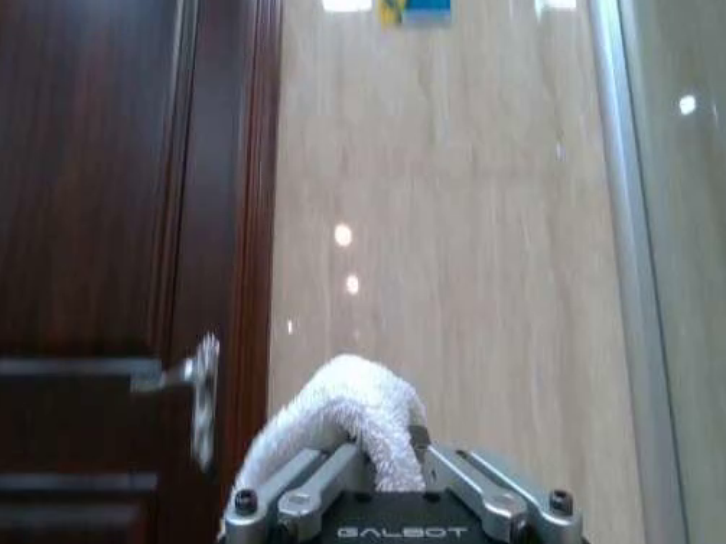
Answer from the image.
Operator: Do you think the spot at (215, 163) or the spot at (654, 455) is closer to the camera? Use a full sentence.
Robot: The spot at (215, 163) and the spot at (654, 455) differ in depth, and the closer of them is the spot at (654, 455).
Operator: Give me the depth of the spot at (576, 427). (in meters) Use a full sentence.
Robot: The distance between the lens and the spot at (576, 427) is 0.643 m.
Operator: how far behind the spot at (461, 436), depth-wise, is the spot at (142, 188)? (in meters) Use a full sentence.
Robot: The distance from the camera to the spot at (142, 188) exceeds that to the spot at (461, 436) by 0.185 m.
